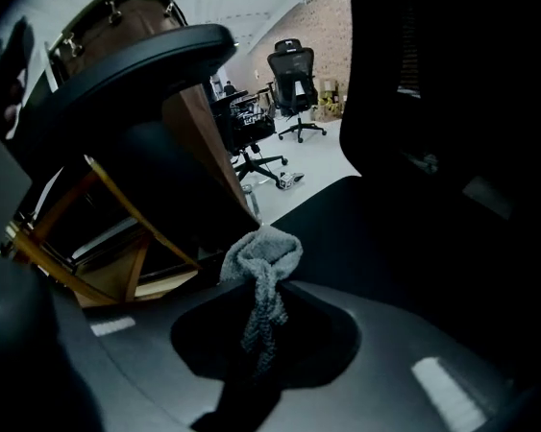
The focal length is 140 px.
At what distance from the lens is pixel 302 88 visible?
127.0 cm

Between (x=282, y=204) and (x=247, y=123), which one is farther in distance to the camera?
(x=282, y=204)

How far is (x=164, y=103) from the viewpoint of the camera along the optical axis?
0.777ft

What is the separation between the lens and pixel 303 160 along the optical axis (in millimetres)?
1391

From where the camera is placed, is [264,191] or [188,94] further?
[264,191]

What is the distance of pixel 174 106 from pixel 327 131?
7.120ft

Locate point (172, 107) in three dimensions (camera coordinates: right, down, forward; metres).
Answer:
(-0.232, -0.252, 0.248)

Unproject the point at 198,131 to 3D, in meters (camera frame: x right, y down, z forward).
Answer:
(-0.180, -0.209, 0.304)

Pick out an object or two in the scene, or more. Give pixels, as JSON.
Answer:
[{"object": "black chair seat", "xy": [352, 219]}, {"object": "grey cloth", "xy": [262, 267]}]

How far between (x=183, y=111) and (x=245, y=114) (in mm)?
648

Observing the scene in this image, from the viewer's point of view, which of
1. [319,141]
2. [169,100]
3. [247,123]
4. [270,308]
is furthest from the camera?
[319,141]

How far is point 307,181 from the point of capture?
1.15 metres

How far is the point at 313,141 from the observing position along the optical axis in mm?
1671

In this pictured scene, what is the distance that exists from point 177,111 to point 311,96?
5.849ft

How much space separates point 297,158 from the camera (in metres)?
1.45

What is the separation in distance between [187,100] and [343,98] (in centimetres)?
280.9

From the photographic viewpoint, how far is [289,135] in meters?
1.95

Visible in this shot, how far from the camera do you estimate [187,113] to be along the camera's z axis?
0.27 metres
